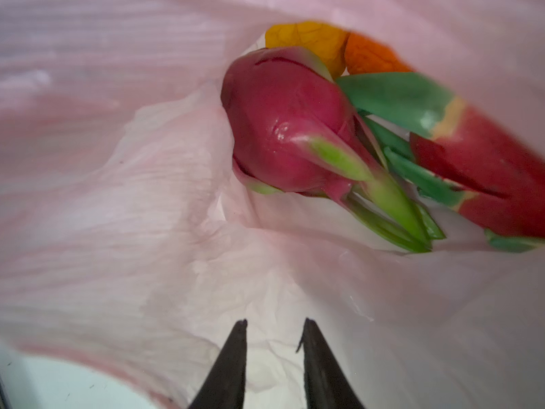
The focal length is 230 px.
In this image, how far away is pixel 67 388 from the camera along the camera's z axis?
0.618ft

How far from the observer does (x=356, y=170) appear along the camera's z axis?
13.2 cm

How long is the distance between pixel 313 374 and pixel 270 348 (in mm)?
106

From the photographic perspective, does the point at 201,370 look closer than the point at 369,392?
No

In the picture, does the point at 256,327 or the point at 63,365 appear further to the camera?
the point at 63,365

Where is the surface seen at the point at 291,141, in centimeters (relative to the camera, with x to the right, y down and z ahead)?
(1.0, -3.0, 11.7)

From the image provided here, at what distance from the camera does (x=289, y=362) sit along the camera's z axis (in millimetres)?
161

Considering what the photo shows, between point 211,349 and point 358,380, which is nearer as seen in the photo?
point 358,380

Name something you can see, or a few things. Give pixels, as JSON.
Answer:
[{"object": "yellow fruit", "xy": [306, 34]}, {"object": "orange fruit", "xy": [371, 53]}]

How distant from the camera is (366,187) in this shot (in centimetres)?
14.4

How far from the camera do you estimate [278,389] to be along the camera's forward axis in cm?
15.8

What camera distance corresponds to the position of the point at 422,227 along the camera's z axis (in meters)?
0.159

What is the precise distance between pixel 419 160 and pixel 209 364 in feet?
0.658

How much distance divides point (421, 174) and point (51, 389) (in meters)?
0.322

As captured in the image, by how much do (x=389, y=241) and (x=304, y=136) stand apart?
0.331ft

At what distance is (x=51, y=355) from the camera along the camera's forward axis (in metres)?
0.198

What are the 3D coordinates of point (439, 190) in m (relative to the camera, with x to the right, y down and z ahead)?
(0.108, -0.009, 0.147)

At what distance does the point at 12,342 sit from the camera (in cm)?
20.7
